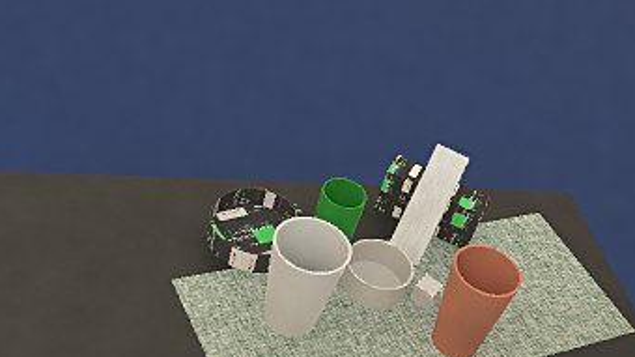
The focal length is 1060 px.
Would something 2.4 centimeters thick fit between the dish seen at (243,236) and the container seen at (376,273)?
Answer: yes
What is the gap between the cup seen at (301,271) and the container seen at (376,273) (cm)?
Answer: 4.4 centimeters
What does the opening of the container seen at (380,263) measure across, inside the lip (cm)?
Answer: 7.2 centimeters
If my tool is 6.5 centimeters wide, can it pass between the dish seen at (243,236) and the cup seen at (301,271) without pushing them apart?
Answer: no
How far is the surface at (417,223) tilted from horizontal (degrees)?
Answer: 43 degrees
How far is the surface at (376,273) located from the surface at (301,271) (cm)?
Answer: 19.2 centimeters
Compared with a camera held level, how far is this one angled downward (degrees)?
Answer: 39 degrees
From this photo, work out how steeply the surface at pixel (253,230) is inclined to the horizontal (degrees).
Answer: 0 degrees
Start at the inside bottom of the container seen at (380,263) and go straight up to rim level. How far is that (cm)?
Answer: 3.1 centimeters
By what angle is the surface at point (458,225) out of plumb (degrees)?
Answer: 0 degrees
